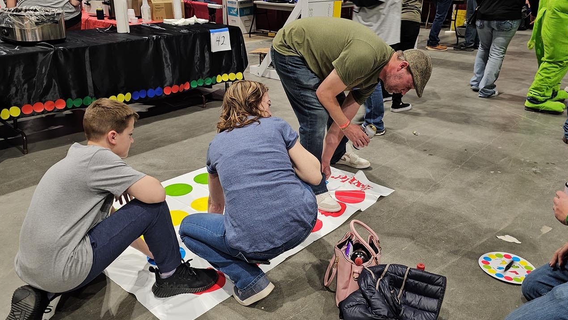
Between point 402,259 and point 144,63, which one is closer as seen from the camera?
point 402,259

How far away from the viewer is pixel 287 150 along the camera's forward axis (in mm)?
1847

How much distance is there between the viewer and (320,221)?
2.56 m

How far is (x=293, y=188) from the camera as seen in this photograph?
179 cm

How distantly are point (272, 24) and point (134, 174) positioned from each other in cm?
753

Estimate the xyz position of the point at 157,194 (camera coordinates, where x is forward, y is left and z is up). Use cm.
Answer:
(172, 47, -13)

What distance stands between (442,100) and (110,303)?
3980 millimetres

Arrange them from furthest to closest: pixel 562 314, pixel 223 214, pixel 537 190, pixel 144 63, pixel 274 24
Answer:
1. pixel 274 24
2. pixel 144 63
3. pixel 537 190
4. pixel 223 214
5. pixel 562 314

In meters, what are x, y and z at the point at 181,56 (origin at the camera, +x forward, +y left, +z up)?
(4.01, 0.88, 0.89)

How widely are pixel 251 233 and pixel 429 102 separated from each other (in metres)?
3.57

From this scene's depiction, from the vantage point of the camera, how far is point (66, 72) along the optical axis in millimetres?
3373

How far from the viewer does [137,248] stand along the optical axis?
1997mm

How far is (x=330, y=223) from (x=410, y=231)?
0.42 m

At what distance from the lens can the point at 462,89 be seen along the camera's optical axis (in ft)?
17.4

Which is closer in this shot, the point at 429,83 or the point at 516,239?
the point at 516,239

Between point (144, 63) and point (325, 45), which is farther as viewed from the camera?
point (144, 63)

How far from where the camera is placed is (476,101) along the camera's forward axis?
4836 mm

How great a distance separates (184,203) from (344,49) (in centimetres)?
126

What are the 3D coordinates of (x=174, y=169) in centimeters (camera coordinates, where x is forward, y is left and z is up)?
(315, 74, -7)

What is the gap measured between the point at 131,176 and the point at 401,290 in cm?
109

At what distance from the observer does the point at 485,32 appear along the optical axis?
4784mm

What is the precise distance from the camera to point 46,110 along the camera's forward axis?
11.0ft

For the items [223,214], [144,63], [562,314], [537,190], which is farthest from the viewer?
[144,63]
